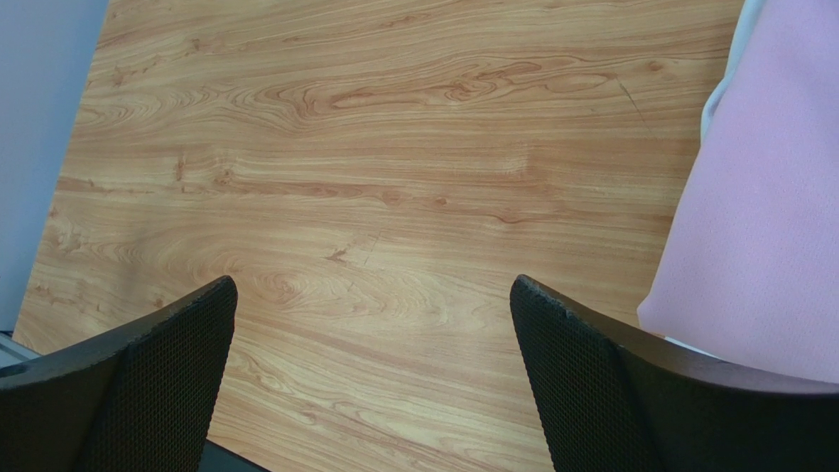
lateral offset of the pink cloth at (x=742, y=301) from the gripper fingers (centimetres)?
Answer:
Best guess: 16.7 centimeters to the right.
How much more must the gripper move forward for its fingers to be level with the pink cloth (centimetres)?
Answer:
Looks like 2.3 centimeters.
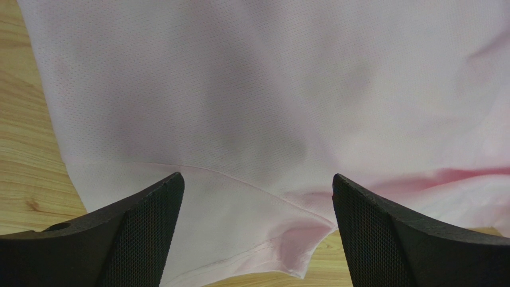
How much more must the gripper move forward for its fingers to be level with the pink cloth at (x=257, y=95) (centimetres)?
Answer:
Looks like 4.4 centimeters.
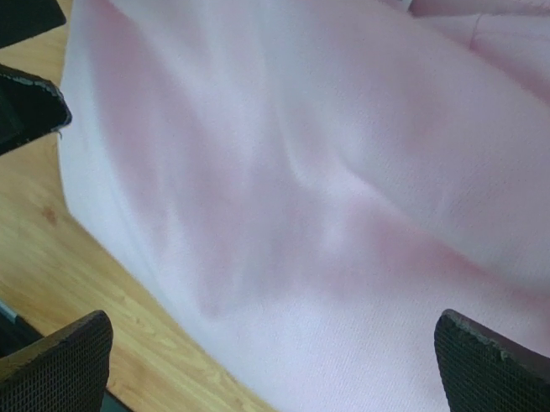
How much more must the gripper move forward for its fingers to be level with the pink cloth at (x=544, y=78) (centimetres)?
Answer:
Looks like 7.0 centimeters.
